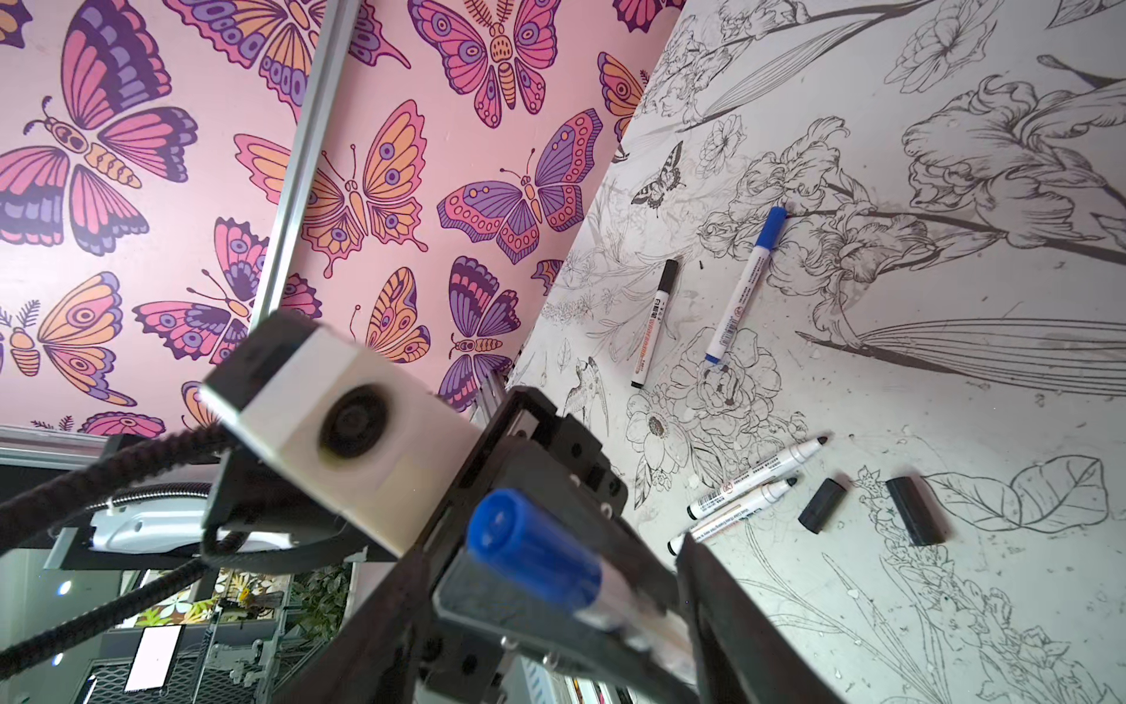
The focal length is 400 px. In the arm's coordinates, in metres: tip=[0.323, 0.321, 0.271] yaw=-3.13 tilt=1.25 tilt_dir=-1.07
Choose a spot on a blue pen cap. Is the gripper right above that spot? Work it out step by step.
Blue pen cap: at (518, 538)
Going straight down, the gripper lands at: (920, 578)
Offset right in the image ≈ 0.018 m (measured parallel to the ground, though from here the point appears left of the landing spot)
Offset up in the image ≈ 0.004 m
Image right, in the arm's axes = (cos(yaw), sin(yaw)) = (cos(-3.13), sin(-3.13)) = (-1.000, -0.012)
Image up, in the arm's axes = (-sin(yaw), cos(yaw)) = (0.012, -1.000)
Move = offset right × image right + offset up × image up = 0.018 × (-1.000, -0.012) + 0.004 × (0.012, -1.000) = (-0.018, -0.004) m
New position = tip + move = (0.323, 0.321) + (-0.018, -0.004) = (0.305, 0.317) m
Length of the move = √((-0.018)² + (-0.004)²) = 0.018 m
Lined up (within 0.02 m)? 0.018 < 0.02, so yes
